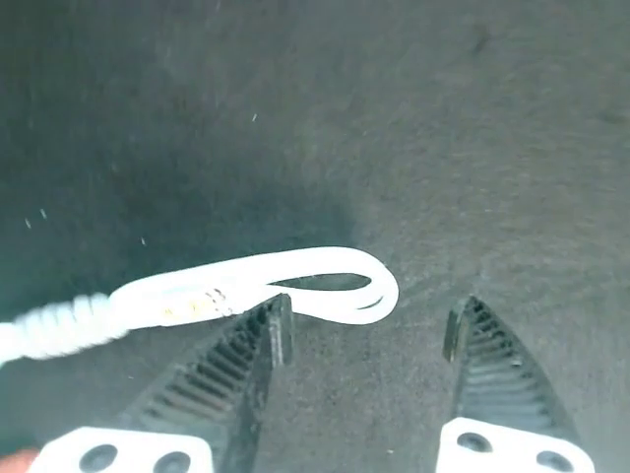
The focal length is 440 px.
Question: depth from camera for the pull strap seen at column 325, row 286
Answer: The depth is 161 mm.

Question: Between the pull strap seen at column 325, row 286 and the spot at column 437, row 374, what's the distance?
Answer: Just about 57 mm.

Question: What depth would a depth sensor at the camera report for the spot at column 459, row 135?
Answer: 163 mm, roughly.

